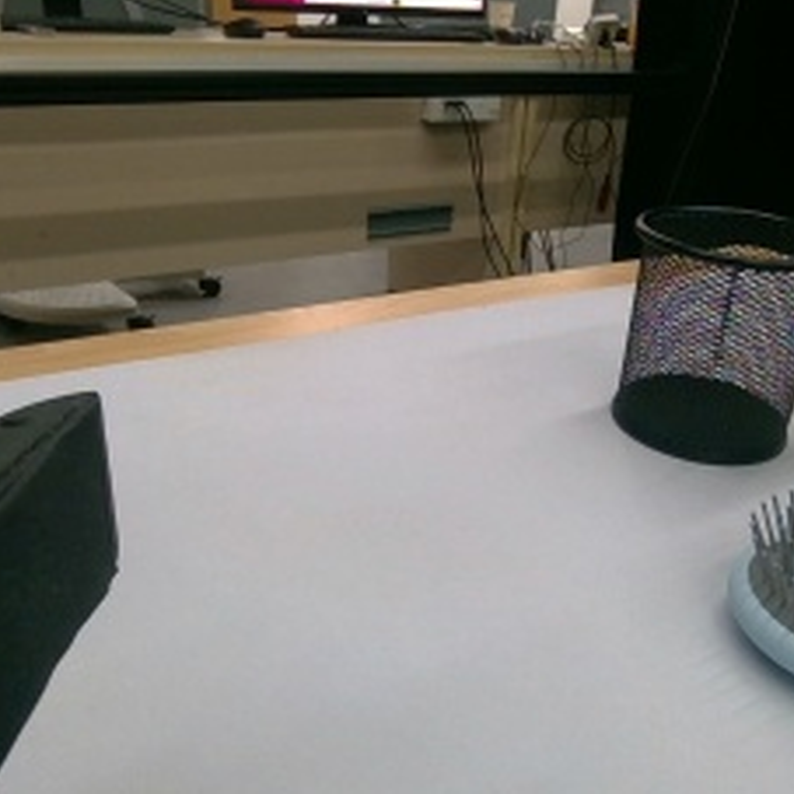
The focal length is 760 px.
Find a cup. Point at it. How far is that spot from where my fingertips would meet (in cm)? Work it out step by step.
Where the fingertips would meet: at (451, 424), depth ≈ 11.4 cm
Cup: at (743, 264), depth ≈ 30.1 cm
Ahead = object depth - fingertip depth = 30.1 - 11.4 = 18.7 cm
Right of the fingertips ≈ 13.2 cm
Down from the fingertips ≈ -5.1 cm
Total distance = sqrt(ahead^2 + right^2 + down^2) = sqrt(18.7^2 + 13.2^2 + (-5.1)^2) = 23.5 cm
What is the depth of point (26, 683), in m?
0.073
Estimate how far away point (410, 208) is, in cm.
166.4
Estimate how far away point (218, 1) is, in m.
1.653
